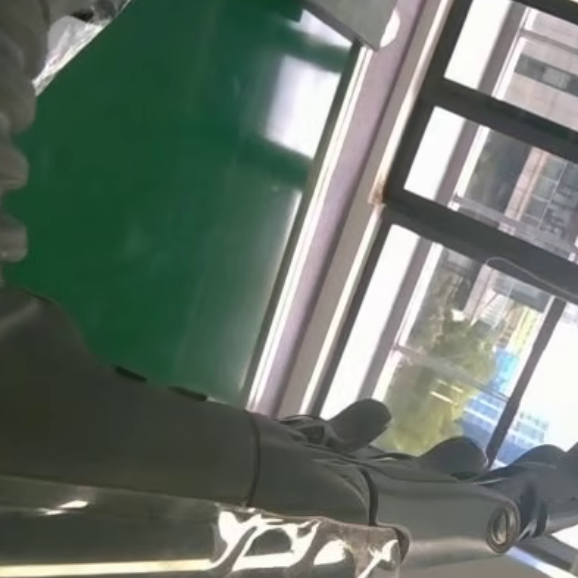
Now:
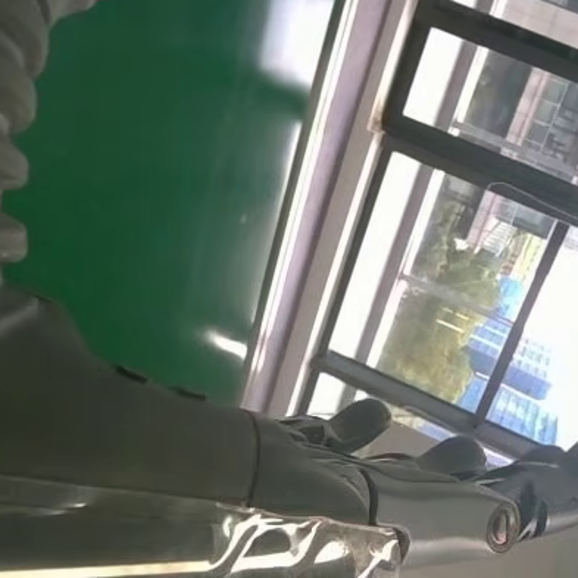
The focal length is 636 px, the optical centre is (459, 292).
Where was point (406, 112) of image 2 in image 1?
[407, 186]
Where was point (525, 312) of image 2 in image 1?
[521, 386]
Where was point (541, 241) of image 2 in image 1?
[539, 315]
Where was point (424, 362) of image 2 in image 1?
[416, 433]
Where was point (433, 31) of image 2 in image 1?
[436, 110]
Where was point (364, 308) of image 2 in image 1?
[357, 376]
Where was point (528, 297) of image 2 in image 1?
[525, 371]
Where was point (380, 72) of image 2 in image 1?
[383, 147]
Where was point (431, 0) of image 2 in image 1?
[435, 81]
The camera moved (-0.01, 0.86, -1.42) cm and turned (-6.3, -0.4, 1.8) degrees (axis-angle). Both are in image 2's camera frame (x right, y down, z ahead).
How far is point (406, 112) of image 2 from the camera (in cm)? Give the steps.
Match in image 1: (407, 186)
Lens distortion: small
Without the rotation = (407, 186) rotated by (6.3, 0.4, -1.8) degrees = (406, 114)
Parallax in y = 114 − 112 = 2 px, too small to triangulate
Depth by eye ≈ 272.6 cm
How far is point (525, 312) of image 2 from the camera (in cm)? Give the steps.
Match in image 1: (521, 386)
Lens distortion: small
Without the rotation = (521, 386) rotated by (6.3, 0.4, -1.8) degrees = (527, 313)
Parallax in x = 527 − 525 = 2 px, too small to triangulate
Depth by eye ≈ 282.1 cm
